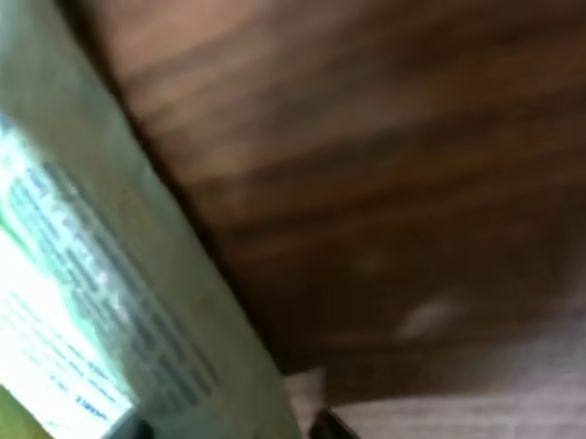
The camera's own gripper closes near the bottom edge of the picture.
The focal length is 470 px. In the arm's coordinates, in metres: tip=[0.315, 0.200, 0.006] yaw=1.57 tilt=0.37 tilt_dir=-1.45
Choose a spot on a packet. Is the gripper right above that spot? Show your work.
Packet: at (45, 250)
Where the gripper would land: (229, 434)
Offset right in the picture ~ -0.028 m
Offset up in the picture ~ 0.040 m
Picture right, in the arm's axes = (cos(yaw), sin(yaw)) = (cos(1.57), sin(1.57)) = (0.001, 1.000)
Picture up, in the arm's axes = (-sin(yaw), cos(yaw)) = (-1.000, 0.001)
Move = offset right * picture right + offset up * picture up = -0.028 * (0.001, 1.000) + 0.040 * (-1.000, 0.001) = (-0.040, -0.028) m
Target = tip + move = (0.315, 0.200) + (-0.040, -0.028) = (0.275, 0.172) m
Distance to move = sqrt((-0.040)**2 + (-0.028)**2) = 0.049 m
Lined up (within 0.02 m)? 0.049 >= 0.02, so no
